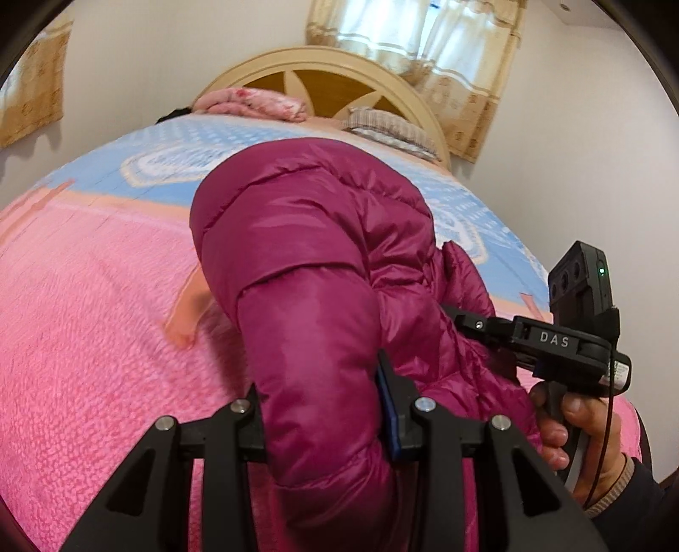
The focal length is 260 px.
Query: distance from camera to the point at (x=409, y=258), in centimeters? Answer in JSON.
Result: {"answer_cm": 14.4}
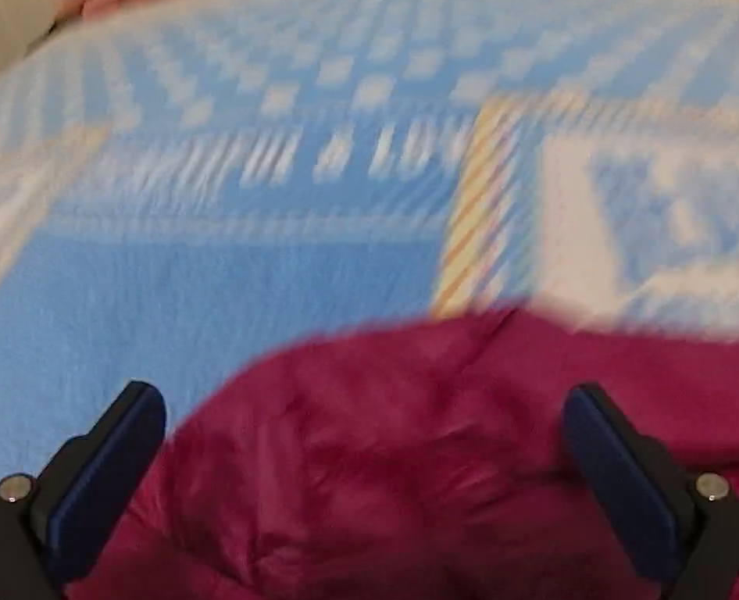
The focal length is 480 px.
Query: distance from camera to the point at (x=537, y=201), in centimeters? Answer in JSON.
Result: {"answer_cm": 24.3}
